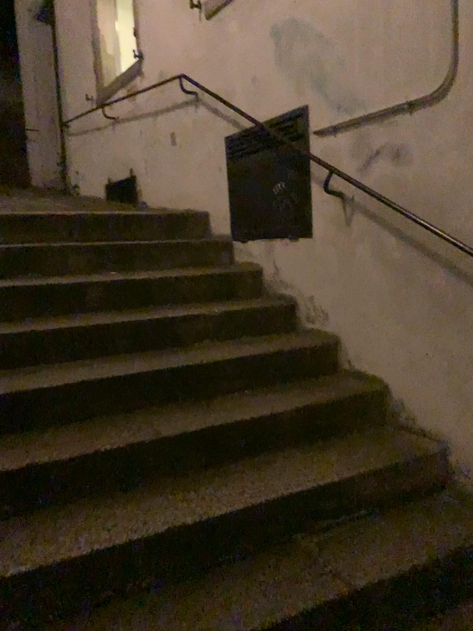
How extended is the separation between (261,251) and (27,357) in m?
1.40

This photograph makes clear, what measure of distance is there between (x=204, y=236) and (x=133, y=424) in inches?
66.9

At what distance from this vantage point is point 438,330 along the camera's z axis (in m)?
2.01

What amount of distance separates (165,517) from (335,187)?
5.24 feet

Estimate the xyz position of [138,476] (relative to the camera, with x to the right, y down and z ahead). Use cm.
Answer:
(-34, 59, 185)

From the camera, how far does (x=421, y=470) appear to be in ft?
6.70

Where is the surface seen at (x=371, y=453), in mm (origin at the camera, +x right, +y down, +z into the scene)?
(528, 561, 2027)

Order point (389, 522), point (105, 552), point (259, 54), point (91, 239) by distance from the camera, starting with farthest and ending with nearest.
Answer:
1. point (91, 239)
2. point (259, 54)
3. point (389, 522)
4. point (105, 552)

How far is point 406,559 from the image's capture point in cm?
162

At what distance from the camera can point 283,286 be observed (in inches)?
112

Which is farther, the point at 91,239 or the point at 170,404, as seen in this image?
the point at 91,239

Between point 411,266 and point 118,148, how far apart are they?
3474 millimetres

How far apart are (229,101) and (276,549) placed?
2.48 metres

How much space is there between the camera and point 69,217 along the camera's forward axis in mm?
3334

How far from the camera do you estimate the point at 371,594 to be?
1.56 meters

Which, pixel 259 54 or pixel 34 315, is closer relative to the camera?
pixel 34 315

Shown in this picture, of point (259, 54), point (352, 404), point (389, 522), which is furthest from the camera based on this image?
point (259, 54)

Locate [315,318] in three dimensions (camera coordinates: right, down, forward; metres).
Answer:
(0.41, 0.05, 2.66)

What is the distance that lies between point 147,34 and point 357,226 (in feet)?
9.32

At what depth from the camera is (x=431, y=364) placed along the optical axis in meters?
2.06

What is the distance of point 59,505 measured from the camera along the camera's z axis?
1.68 metres

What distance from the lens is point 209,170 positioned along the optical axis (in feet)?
11.1

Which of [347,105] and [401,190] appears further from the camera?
[347,105]
